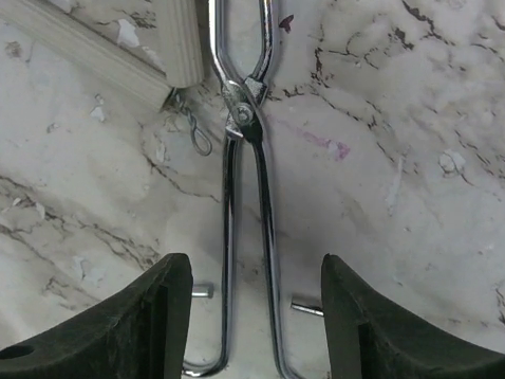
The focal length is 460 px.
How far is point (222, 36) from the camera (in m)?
0.125
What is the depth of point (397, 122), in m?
0.131
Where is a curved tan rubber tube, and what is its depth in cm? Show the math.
Position in the image: (49, 25)
Edges: (69, 59), (88, 28)
Size in pixels = √((88 − 69)² + (59 − 28)²) = 36 px
Real size ≈ 1.0 cm
Distance from the camera = focal length × real size / size in pixels = 460 × 1.0 / 36 = 12.8 cm
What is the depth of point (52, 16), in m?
0.126
